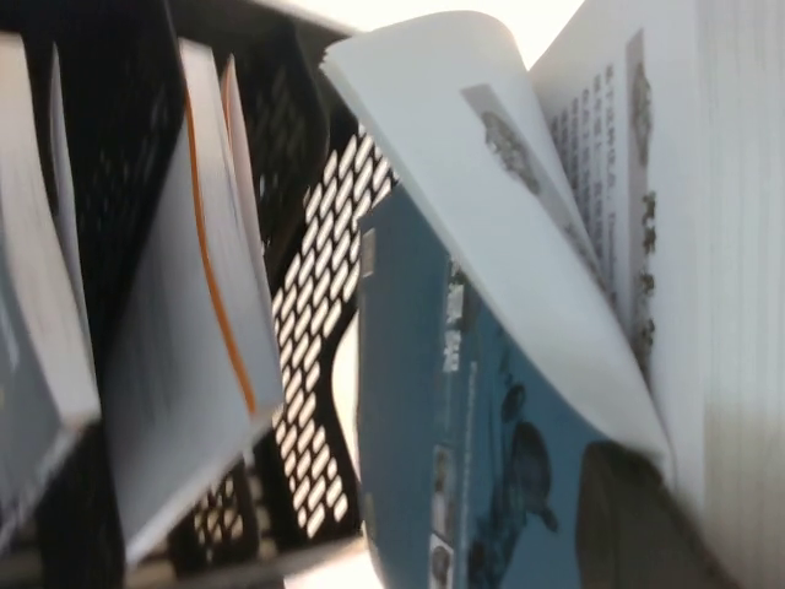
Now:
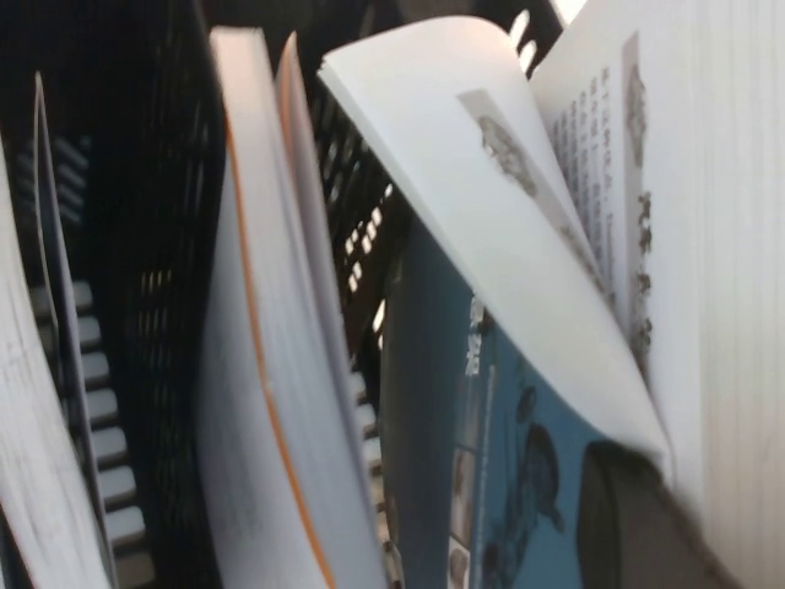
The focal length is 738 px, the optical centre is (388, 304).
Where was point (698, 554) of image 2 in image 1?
on the gripper
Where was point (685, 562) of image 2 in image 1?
on the gripper
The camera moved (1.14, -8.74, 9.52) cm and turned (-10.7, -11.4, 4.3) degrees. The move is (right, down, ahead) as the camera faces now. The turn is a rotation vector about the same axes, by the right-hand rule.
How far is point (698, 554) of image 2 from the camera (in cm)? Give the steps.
Same point in image 1: it moves with the camera, so can't triangulate
Depth by eye ≈ 7.9 cm
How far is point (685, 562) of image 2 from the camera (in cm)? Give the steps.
Same point in image 1: it moves with the camera, so can't triangulate
Depth by eye ≈ 7.7 cm
